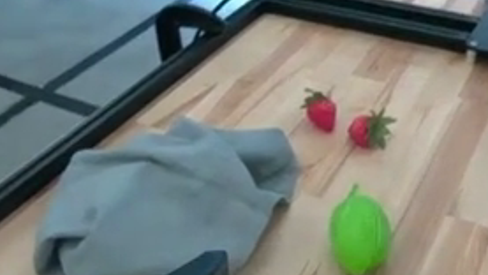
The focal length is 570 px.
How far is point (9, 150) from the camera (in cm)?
196.4
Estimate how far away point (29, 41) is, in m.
2.564
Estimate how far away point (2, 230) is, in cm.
50.0
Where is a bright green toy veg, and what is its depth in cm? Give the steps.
Pixel: (358, 222)
Opposite edges: (330, 230), (390, 230)
Apparent size = 390 - 330 = 60 px
True size ≈ 4.7 cm
Depth = focal length × true size / apparent size = 570 × 4.7 / 60 = 44.6 cm
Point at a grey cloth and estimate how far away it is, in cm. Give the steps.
Pixel: (166, 200)
Opposite edges: (44, 220), (297, 181)
Apparent size = √((297 - 44)² + (220 - 181)²) = 256 px
True size ≈ 21.7 cm
Depth = focal length × true size / apparent size = 570 × 21.7 / 256 = 48.3 cm
